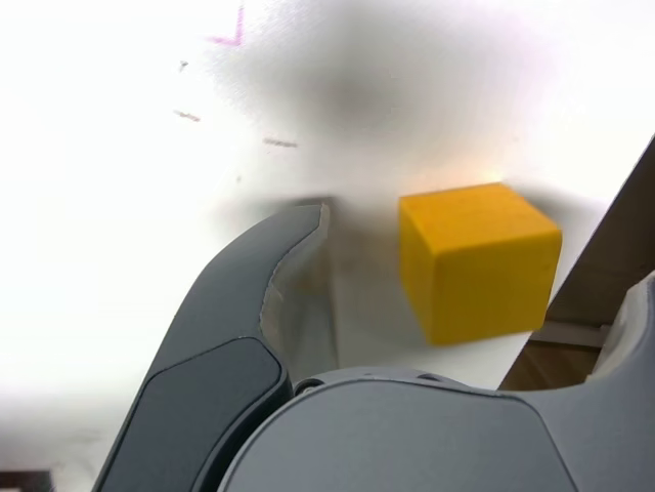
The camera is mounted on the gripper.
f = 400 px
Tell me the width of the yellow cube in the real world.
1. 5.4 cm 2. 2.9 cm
1.

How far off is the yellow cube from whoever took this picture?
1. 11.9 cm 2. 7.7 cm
1.

